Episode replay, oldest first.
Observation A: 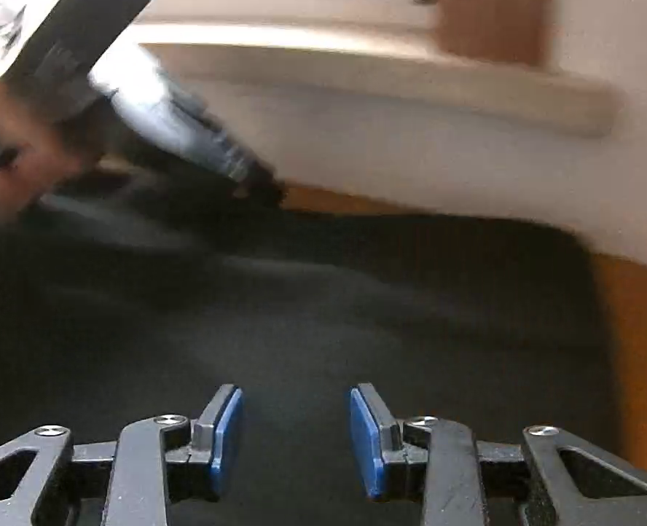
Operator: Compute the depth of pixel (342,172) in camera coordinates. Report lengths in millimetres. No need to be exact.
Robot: approx. 450 millimetres
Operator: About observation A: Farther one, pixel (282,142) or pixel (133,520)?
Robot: pixel (282,142)
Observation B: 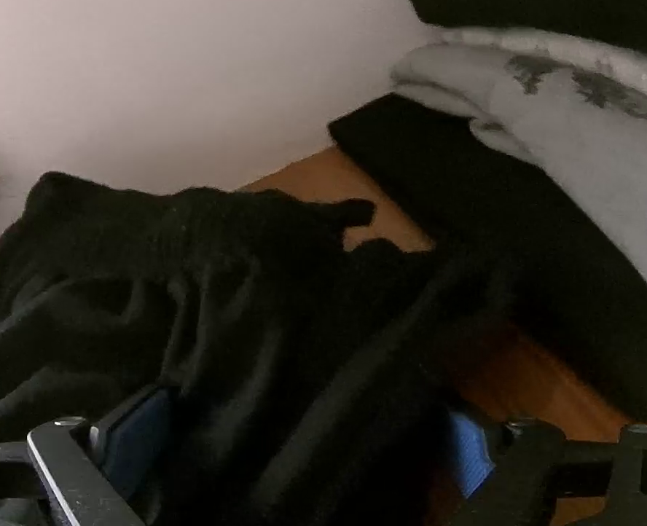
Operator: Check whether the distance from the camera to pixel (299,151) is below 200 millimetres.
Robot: no
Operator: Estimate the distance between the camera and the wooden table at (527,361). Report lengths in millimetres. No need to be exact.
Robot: approx. 173 millimetres
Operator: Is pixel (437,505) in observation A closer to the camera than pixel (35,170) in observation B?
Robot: yes
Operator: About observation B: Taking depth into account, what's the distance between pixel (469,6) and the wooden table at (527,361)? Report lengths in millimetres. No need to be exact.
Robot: approx. 219 millimetres
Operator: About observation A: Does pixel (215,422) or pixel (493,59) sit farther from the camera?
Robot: pixel (493,59)
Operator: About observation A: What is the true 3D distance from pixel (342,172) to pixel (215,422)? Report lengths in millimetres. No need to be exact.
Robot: approx. 367 millimetres
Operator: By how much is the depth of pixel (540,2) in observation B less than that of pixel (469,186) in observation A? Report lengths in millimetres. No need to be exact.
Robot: 192 millimetres
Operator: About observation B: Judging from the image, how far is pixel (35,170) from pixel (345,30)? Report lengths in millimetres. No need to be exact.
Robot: approx. 242 millimetres
